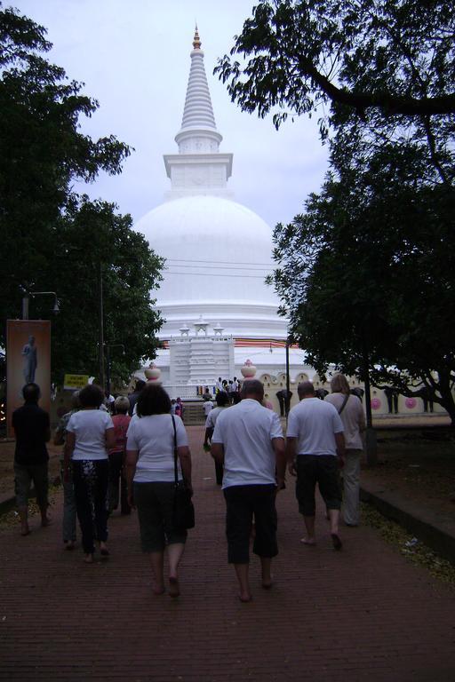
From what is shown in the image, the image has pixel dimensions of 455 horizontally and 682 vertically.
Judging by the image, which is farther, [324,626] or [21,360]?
[21,360]

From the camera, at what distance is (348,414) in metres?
9.08

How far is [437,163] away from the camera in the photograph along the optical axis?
1061 centimetres

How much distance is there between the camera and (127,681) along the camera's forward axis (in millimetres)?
4543

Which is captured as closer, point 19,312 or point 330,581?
point 330,581

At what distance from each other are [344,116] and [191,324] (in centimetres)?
3752

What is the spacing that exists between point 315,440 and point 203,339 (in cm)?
3584

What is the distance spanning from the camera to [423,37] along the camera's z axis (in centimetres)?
1034

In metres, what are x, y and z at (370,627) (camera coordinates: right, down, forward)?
(1.04, 2.08, 5.46)

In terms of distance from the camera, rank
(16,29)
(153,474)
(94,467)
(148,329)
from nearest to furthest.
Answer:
(153,474) < (94,467) < (16,29) < (148,329)

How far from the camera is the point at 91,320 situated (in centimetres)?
2517

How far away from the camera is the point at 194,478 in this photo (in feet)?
47.2

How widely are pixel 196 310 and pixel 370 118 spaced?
39.5m

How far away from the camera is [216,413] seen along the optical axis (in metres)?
12.1

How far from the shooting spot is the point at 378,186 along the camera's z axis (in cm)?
1130

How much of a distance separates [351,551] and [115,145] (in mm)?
10755

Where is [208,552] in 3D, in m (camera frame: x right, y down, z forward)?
(-0.20, 2.25, 7.98)

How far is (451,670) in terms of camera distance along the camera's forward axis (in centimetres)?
462

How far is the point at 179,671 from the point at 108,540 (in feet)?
13.5

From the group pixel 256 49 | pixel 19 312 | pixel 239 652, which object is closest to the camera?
pixel 239 652

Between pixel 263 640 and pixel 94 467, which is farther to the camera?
pixel 94 467

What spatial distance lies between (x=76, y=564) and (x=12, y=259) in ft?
26.9

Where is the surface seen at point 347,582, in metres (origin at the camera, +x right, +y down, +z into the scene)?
(1.07, 2.14, 6.66)
